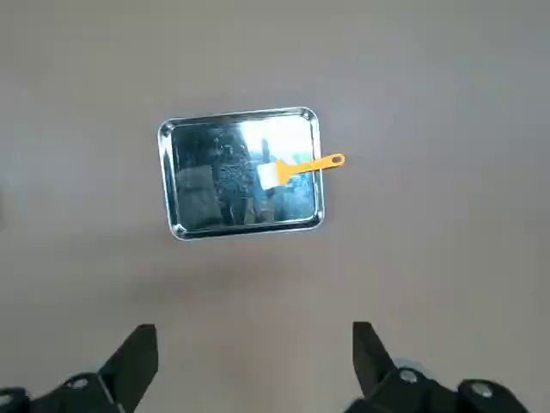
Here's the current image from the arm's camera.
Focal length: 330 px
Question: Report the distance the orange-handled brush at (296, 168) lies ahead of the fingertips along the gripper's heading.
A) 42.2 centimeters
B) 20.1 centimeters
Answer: A

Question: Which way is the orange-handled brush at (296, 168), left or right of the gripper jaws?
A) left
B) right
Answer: B

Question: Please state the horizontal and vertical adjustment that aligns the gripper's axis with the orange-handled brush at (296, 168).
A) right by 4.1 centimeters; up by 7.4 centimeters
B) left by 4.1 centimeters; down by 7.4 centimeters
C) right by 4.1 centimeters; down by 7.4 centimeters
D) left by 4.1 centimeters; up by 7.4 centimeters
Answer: A

